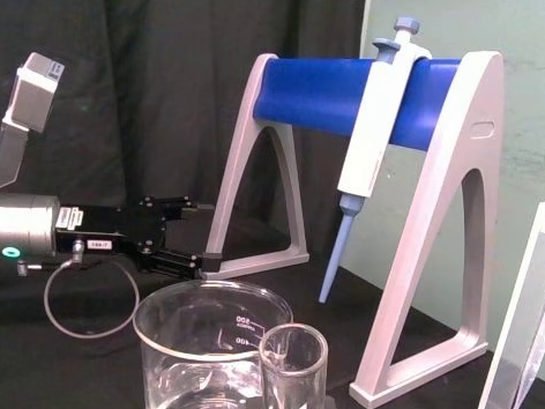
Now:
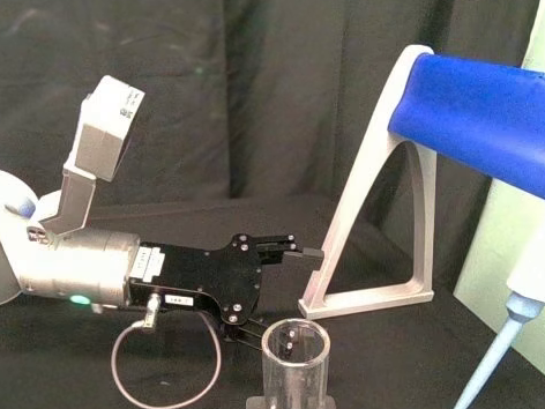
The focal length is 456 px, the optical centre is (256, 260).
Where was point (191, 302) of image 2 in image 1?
[109, 245]
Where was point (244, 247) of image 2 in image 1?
[149, 205]
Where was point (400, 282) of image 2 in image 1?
[281, 250]
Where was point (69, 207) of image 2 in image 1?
[4, 161]
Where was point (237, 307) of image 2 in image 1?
[149, 242]
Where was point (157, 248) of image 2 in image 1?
[76, 208]
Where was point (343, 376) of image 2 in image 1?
hidden
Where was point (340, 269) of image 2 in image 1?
[231, 249]
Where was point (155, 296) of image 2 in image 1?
[78, 242]
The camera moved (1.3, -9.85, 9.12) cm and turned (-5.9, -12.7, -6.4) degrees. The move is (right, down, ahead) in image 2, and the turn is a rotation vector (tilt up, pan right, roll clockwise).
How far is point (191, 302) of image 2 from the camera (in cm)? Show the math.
Match in image 1: (109, 245)
Lens distortion: small
With the camera's turn undone = (109, 245) rotated by (5.9, 12.7, 6.4) degrees = (219, 189)
Parallax in y = 189 - 302 = -113 px
Pixels from centre = 189 - 260 = -71 px
Depth = (focal length * move down - pixels from centre * move ahead) / parallax = (456 * (-9.85) - (-71) * 9.12) / (-113) = (-4491.6 - (-647.52)) / (-113) = -3844.08 / (-113) = 34.0 cm
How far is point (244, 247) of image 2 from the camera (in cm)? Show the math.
Match in image 1: (149, 205)
Lens distortion: small
With the camera's turn undone = (149, 205) rotated by (5.9, 12.7, 6.4) degrees = (260, 153)
Parallax in y = 153 - 247 = -94 px
Pixels from centre = 153 - 260 = -107 px
Depth = (focal length * move down - pixels from centre * move ahead) / parallax = (456 * (-9.85) - (-107) * 9.12) / (-94) = (-4491.6 - (-975.84)) / (-94) = -3515.76 / (-94) = 37.4 cm
